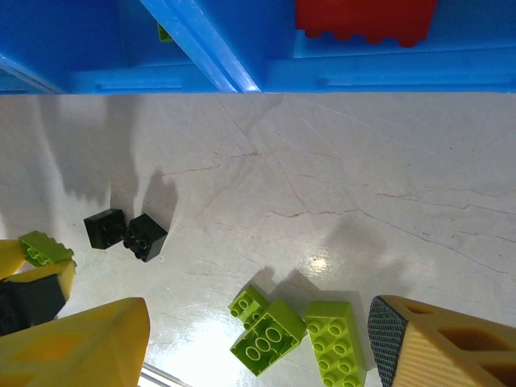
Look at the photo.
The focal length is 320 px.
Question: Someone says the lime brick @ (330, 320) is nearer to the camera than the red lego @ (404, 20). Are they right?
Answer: no

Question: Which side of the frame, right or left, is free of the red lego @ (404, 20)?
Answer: left

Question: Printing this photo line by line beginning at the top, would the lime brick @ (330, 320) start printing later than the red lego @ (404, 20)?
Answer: yes

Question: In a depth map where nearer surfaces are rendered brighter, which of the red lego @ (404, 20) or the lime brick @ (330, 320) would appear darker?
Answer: the lime brick

